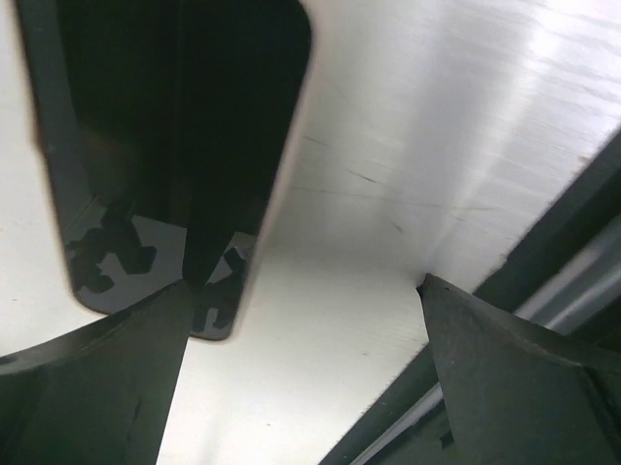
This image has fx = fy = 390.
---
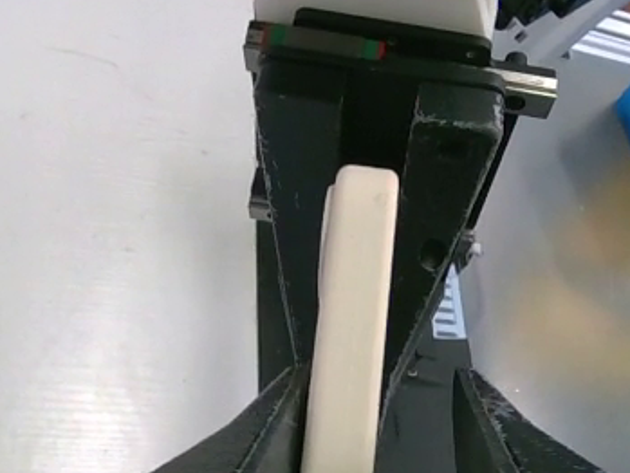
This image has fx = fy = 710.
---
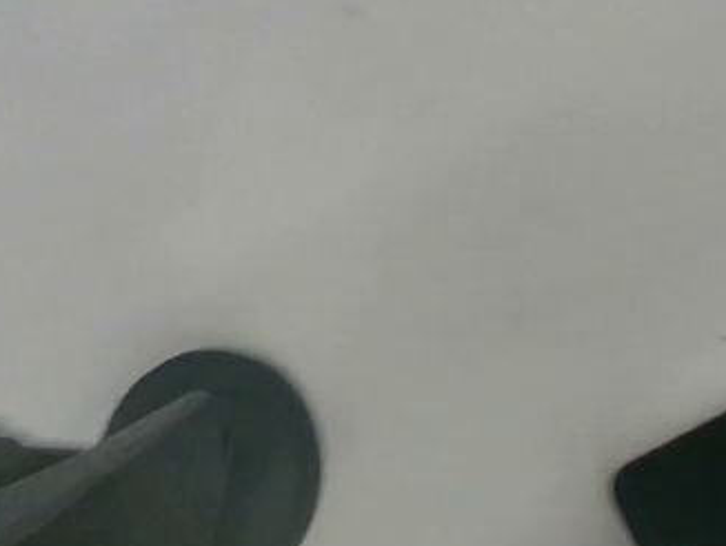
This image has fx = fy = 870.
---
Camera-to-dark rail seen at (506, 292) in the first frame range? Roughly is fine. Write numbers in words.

fifteen centimetres

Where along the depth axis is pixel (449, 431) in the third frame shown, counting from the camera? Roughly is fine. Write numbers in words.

thirty-seven centimetres

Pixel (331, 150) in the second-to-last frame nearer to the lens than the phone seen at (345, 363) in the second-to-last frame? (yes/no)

no

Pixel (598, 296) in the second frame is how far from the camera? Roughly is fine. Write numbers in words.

sixty-one centimetres

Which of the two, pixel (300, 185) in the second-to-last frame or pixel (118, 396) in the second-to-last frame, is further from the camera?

pixel (118, 396) in the second-to-last frame

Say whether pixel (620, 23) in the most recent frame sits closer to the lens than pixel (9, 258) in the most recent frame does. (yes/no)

yes

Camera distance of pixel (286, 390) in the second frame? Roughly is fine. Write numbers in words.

twelve centimetres

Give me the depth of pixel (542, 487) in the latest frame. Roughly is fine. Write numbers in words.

thirty-four centimetres

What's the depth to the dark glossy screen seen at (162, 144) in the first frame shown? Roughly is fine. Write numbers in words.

twelve centimetres

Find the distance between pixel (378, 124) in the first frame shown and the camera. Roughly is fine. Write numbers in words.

eleven centimetres

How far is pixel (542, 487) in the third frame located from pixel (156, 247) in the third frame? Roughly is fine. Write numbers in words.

twenty-three centimetres

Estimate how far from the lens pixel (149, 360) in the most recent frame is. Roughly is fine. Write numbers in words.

forty-four centimetres

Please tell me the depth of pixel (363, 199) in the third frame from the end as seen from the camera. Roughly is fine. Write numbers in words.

twelve centimetres

